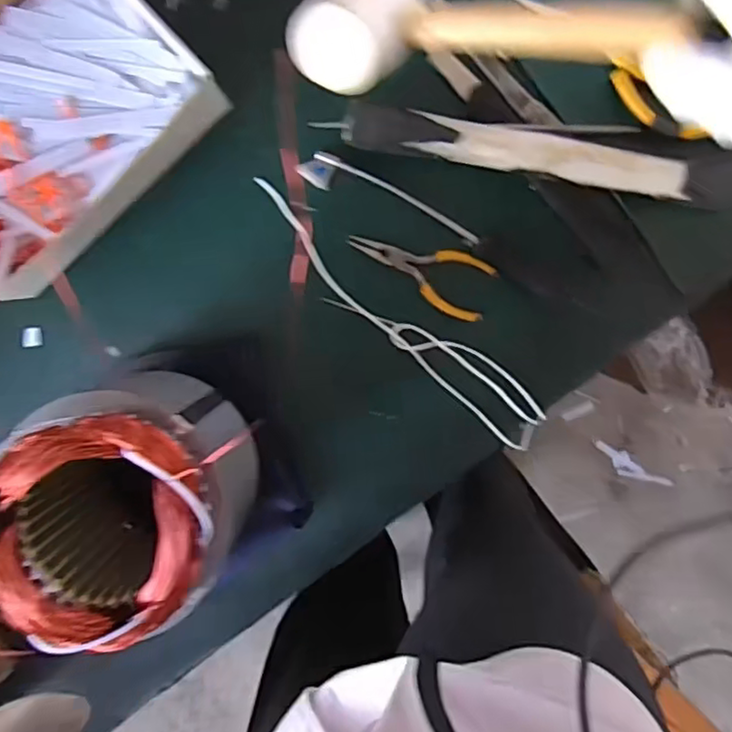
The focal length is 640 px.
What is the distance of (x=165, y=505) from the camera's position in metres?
0.375

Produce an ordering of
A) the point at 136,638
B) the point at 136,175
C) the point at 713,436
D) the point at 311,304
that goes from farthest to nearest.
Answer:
the point at 713,436 → the point at 311,304 → the point at 136,175 → the point at 136,638

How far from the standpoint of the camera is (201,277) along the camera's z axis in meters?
0.554

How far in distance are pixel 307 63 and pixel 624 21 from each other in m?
0.141

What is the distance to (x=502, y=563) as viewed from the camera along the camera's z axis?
2.240ft

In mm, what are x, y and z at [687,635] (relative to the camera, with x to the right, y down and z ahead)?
(644, 532, 1387)

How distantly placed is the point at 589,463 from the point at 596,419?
0.318ft

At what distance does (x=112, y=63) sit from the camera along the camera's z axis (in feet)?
1.542

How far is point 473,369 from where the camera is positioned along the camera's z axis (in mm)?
543

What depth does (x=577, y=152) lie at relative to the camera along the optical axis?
1.572 ft

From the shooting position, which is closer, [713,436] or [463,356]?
[463,356]

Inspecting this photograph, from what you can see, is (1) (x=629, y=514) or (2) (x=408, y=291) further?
(1) (x=629, y=514)

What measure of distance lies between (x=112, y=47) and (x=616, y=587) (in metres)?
1.354

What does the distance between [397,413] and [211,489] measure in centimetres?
19.2

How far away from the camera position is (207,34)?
0.516 meters

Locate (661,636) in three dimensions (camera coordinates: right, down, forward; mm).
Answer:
(598, 539, 1398)

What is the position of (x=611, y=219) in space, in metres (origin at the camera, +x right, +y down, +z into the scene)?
(0.201, -0.122, 0.522)

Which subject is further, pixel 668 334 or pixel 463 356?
pixel 668 334

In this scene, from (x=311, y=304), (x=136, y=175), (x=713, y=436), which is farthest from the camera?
(x=713, y=436)

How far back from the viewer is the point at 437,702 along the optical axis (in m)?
0.392

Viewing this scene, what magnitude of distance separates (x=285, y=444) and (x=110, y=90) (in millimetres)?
316

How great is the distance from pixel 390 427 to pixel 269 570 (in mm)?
160

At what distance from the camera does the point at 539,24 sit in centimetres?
27.7
